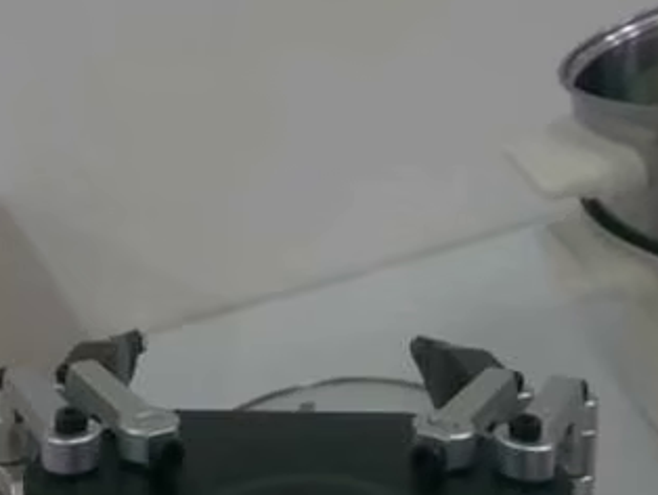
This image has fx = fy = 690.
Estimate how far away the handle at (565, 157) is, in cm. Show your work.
Real size ≈ 5.9 cm
Edge pixels: (512, 161), (638, 153)
Size in pixels = √((638 − 512)² + (161 − 153)²) = 126 px
Depth = focal length × real size / size in pixels = 690 × 5.9 / 126 = 32.3 cm
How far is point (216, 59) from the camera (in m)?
0.677
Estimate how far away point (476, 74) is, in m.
0.661
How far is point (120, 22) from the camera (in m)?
0.674
